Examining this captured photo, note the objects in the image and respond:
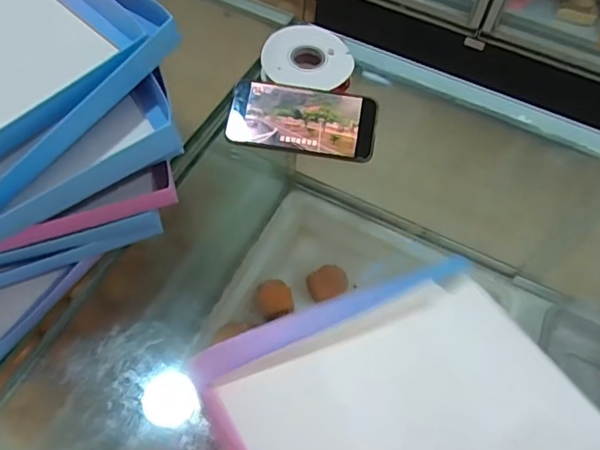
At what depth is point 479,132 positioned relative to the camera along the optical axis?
6.065 feet

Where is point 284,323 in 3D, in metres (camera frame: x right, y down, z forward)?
(-0.013, 0.079, 0.420)

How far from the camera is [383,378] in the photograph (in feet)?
1.351

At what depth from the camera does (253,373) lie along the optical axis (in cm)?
40.3

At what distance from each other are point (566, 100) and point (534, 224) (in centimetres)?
45.6

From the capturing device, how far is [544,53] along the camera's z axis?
170.6 cm

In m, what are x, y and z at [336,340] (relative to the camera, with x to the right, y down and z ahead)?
(0.029, 0.093, 0.422)

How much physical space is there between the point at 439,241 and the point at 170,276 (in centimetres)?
46.9

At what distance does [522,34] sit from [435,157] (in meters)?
0.478

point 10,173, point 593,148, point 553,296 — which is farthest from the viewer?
point 553,296

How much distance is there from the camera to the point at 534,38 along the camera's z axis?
1.690 m

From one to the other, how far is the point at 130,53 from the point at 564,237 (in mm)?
1531

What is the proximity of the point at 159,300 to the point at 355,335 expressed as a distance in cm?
44.2

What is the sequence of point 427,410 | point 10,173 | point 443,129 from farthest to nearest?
point 443,129 > point 427,410 > point 10,173

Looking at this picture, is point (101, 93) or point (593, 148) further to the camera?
point (593, 148)

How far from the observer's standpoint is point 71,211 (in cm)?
38.3

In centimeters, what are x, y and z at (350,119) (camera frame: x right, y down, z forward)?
(5.5, -11.6, 57.1)

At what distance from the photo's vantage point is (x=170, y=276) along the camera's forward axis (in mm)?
797

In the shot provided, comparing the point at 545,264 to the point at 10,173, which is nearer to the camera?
the point at 10,173

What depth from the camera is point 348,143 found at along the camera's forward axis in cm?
56.5

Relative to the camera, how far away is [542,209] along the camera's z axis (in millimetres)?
1651

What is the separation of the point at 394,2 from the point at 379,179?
616 mm

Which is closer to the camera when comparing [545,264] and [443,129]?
[545,264]
